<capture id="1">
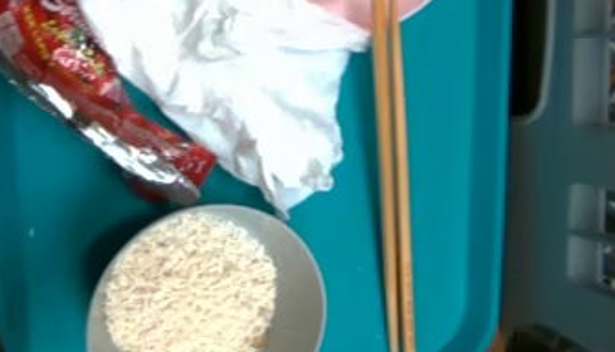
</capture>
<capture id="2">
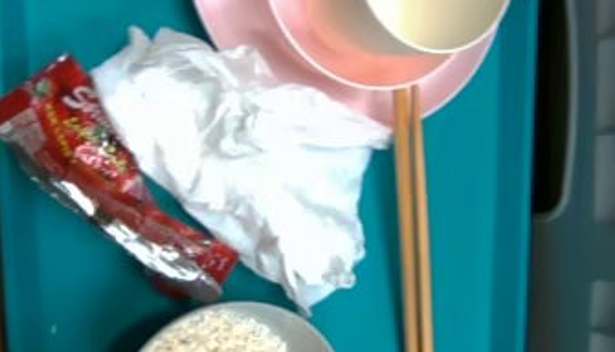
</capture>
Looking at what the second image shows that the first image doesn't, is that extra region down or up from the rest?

up

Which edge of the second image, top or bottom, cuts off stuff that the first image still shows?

bottom

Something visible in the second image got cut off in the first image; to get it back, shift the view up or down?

up

